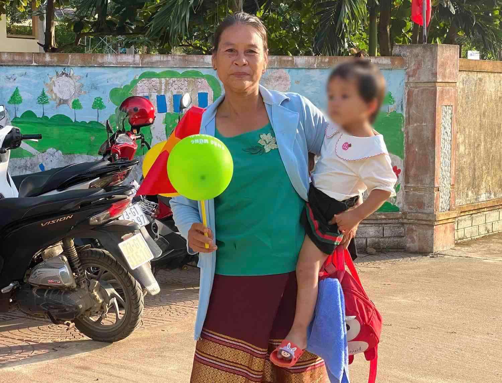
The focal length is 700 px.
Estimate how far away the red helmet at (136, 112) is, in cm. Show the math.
Endpoints: (117, 112), (155, 112)
Actual size ≈ 33.5 cm
Size in pixels = 155 − 117 = 38 px
Depth = focal length × actual size / size in pixels = 700 × 33.5 / 38 = 617.1 cm
